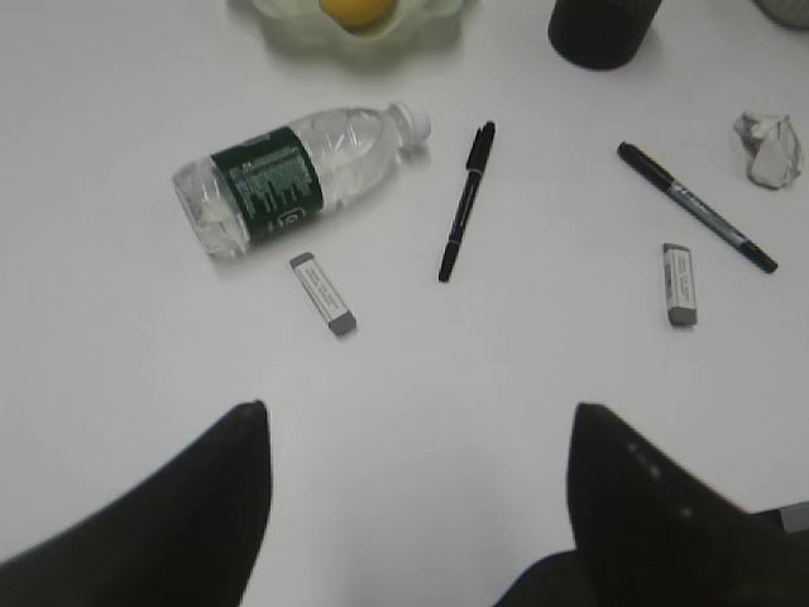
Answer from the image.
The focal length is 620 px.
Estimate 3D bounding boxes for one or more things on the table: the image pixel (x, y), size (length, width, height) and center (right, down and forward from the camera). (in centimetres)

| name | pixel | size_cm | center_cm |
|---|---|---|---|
| clear plastic bottle | [237, 197] | [16.7, 4.7, 6.1] | [-5.8, -8.2, 40.5] |

